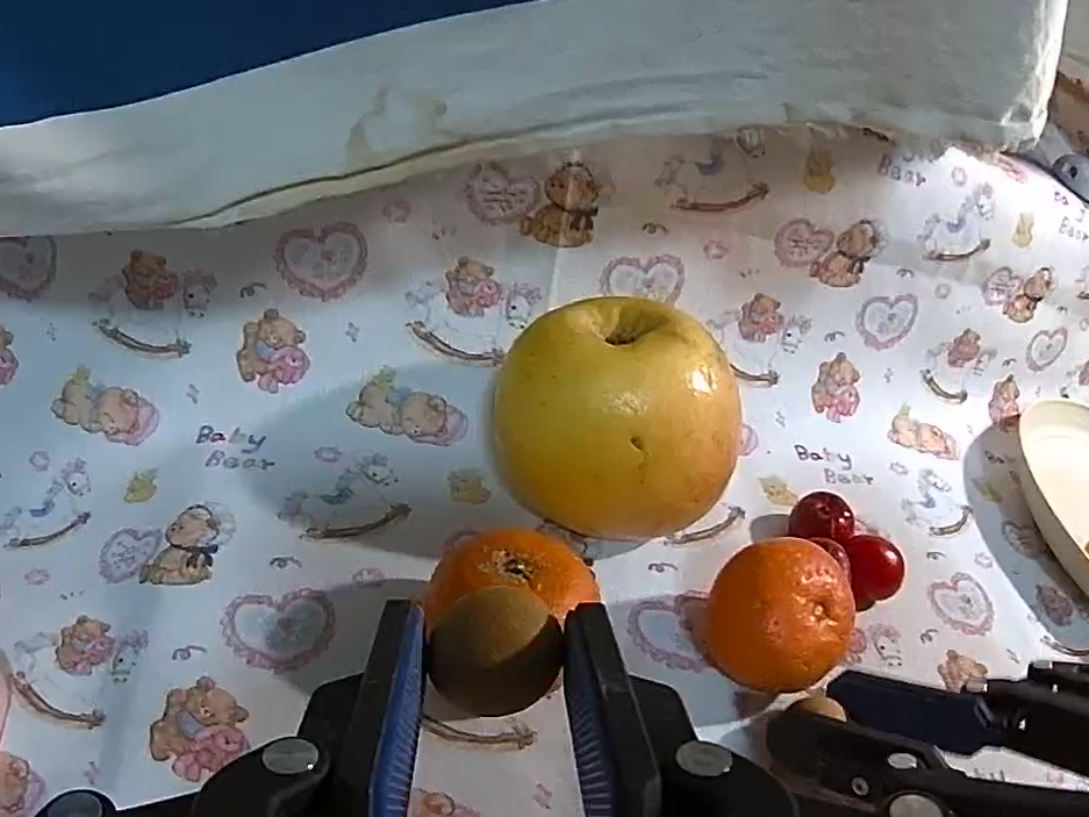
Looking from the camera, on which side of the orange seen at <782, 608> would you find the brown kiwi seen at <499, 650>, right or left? left
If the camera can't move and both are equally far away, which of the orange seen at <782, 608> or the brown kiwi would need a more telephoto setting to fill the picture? the brown kiwi
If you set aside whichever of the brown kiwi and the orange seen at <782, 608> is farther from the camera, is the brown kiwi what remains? yes
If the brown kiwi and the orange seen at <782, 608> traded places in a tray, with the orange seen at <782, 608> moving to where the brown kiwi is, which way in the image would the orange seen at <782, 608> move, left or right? left
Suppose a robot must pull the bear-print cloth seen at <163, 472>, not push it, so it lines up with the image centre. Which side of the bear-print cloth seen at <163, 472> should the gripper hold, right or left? right
